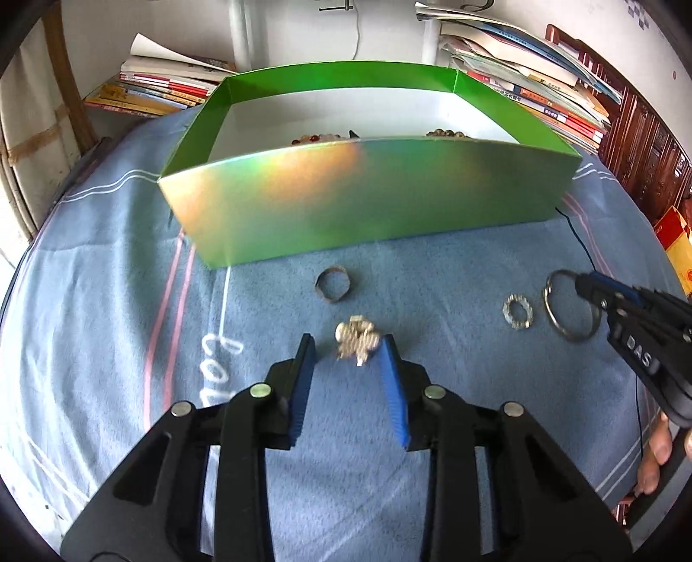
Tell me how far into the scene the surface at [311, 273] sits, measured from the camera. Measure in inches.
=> 6.2 in
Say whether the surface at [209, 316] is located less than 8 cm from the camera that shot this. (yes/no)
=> no
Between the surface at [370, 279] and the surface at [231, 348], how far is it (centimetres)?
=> 8.8 cm
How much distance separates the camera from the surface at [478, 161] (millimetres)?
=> 124 mm
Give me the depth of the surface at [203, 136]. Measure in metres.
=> 0.152 m
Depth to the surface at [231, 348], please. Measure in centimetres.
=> 13.0 cm
